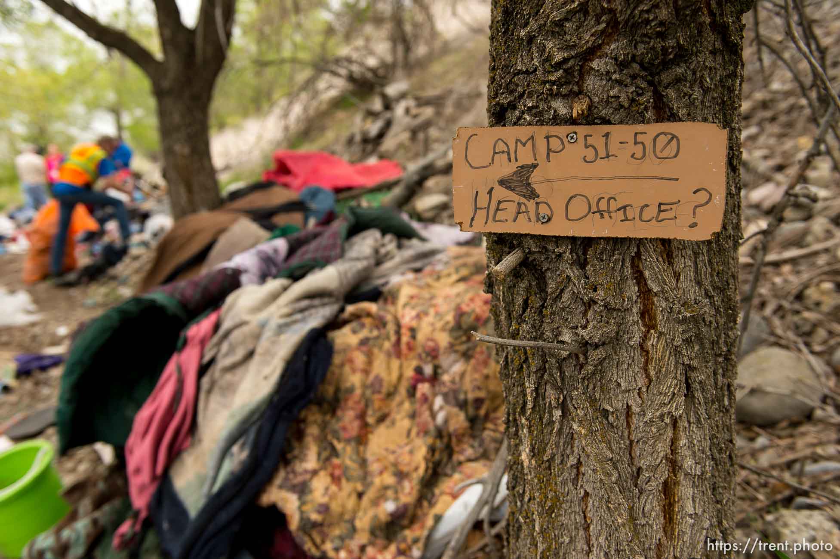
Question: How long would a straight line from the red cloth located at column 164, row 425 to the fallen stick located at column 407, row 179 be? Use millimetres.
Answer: 1592 millimetres

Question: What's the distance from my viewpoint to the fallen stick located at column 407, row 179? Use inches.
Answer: 105 inches

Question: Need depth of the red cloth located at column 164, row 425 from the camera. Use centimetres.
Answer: 150 centimetres

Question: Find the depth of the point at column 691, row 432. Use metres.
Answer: 0.85 metres

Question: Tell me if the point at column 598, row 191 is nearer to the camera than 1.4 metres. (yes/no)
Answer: Yes

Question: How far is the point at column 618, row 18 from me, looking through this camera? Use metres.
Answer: 0.73 metres

